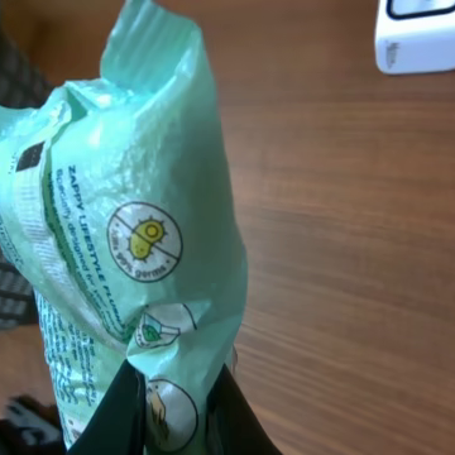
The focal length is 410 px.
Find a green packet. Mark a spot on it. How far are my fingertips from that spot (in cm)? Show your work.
Where the fingertips would meet: pixel (176, 376), depth ~ 9.5 cm
Green packet: pixel (97, 168), depth ~ 7.7 cm
Forward = object depth - fingertip depth = 7.7 - 9.5 = -1.8 cm
Right of the fingertips ~ -1.5 cm
Down from the fingertips ~ -4.6 cm
Straight-line distance = sqrt(forward**2 + right**2 + down**2) = sqrt((-1.8)**2 + (-1.5)**2 + (-4.6)**2) = 5.2 cm
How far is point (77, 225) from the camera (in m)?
0.08
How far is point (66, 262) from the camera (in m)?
0.09
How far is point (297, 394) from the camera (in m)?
0.42
